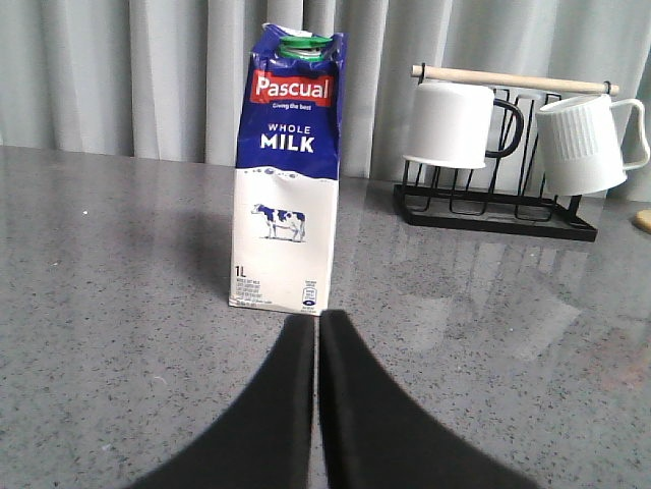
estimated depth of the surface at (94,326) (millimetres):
339
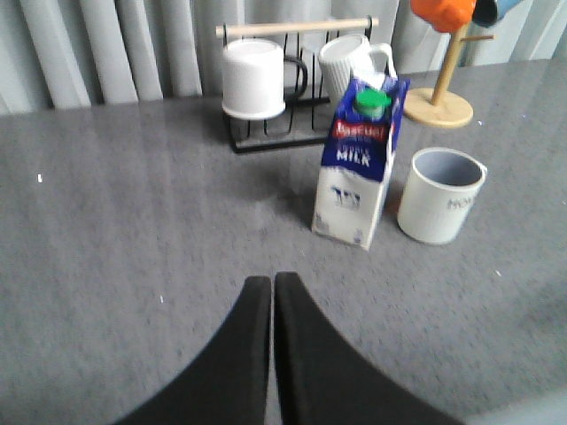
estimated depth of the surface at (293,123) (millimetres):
751
